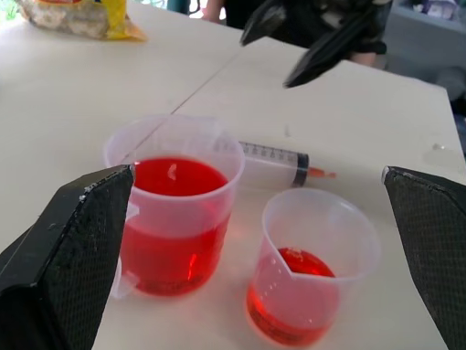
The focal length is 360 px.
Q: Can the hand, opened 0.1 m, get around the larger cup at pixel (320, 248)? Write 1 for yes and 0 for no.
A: 1
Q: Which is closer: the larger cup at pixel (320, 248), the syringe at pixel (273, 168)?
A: The larger cup, it seems.
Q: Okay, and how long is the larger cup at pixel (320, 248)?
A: I make the larger cup at pixel (320, 248) about 10.6 cm.
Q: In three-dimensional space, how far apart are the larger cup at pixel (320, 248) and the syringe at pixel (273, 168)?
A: My estimate is 11.6 cm.
